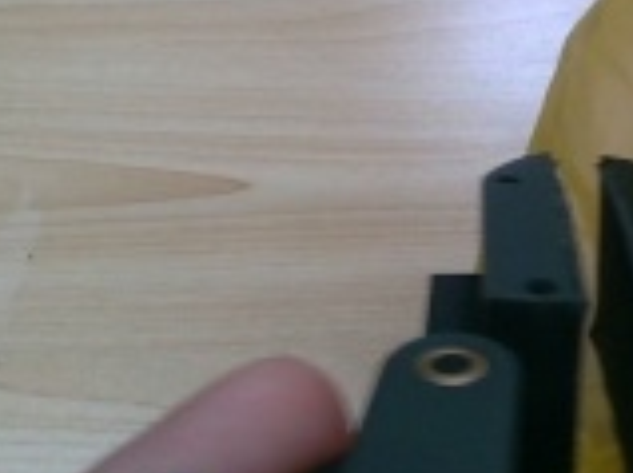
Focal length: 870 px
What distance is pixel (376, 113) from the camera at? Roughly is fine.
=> 0.25 metres.
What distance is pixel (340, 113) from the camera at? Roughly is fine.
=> 0.25 metres.
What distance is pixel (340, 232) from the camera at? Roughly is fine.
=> 0.23 metres.
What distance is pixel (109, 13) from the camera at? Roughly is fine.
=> 0.28 metres.
